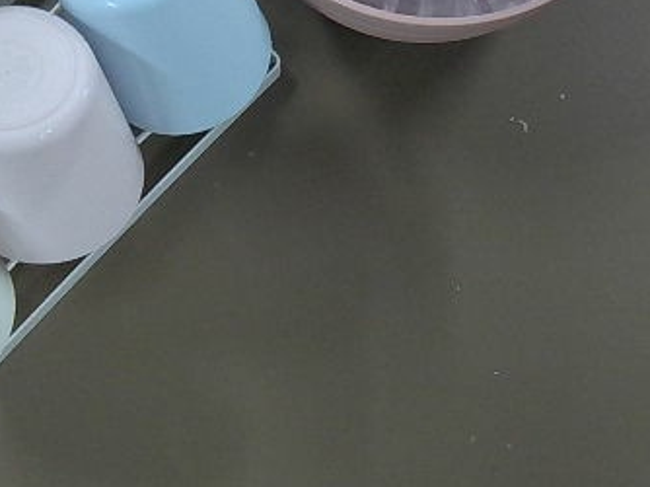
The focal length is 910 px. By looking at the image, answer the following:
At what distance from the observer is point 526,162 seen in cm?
46.4

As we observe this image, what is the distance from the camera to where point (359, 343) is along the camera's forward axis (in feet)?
1.464

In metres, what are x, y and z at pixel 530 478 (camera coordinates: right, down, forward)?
(0.099, 0.113, 0.438)

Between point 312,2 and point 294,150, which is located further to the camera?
point 294,150

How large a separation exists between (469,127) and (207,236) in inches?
5.73

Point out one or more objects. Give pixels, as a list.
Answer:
- cup rack (154, 189)

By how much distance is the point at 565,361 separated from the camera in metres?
0.448

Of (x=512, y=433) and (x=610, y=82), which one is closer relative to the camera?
(x=512, y=433)

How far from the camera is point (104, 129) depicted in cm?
31.9

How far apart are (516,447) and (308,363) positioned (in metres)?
0.109

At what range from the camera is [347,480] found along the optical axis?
0.435 m

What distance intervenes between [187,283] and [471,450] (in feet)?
0.528

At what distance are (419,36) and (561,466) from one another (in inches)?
8.51

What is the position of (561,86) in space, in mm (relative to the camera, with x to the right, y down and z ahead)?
(123, -82, 471)

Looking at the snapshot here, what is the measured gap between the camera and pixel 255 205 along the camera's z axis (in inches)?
17.95

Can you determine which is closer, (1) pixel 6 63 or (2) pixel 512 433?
(1) pixel 6 63

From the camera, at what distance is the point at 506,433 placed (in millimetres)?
441

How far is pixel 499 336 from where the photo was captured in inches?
17.68
